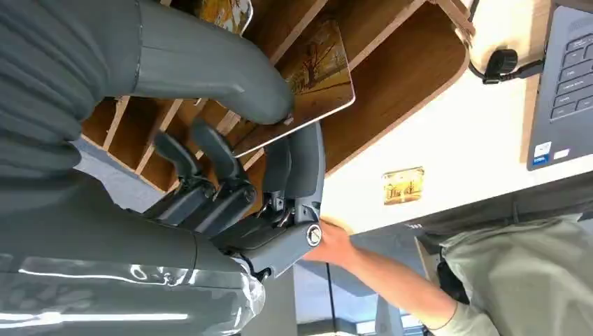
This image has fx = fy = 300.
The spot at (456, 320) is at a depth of 60.9 centimeters.
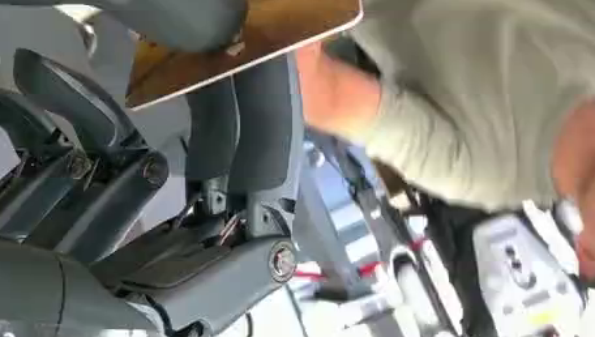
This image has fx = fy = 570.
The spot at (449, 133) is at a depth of 80.9 centimeters.
